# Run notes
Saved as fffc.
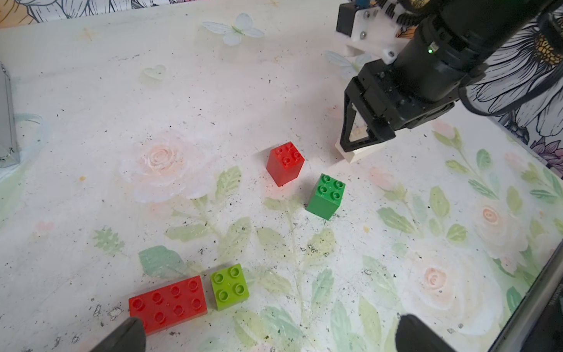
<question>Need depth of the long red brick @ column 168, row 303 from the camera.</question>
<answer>0.226 metres</answer>
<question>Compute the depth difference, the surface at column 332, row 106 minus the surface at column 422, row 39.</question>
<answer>0.218 metres</answer>
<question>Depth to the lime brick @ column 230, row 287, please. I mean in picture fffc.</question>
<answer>0.243 metres</answer>
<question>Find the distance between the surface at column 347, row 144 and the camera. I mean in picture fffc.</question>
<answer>0.326 metres</answer>
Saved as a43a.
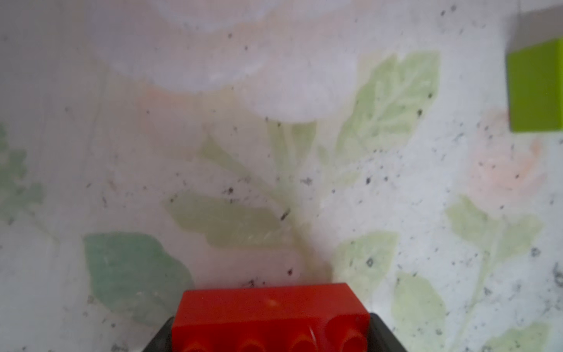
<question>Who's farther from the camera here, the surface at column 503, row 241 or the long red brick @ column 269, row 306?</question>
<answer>the surface at column 503, row 241</answer>
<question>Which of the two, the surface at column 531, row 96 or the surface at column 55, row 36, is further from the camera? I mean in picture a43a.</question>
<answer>the surface at column 531, row 96</answer>
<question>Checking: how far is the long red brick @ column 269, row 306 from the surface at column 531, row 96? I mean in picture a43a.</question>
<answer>0.128 metres</answer>
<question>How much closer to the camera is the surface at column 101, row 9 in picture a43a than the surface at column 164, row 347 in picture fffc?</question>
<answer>0.138 metres</answer>
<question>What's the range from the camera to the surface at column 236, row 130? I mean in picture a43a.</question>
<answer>0.097 metres</answer>
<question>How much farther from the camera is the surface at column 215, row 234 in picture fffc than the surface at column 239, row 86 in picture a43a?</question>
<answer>0.191 metres</answer>
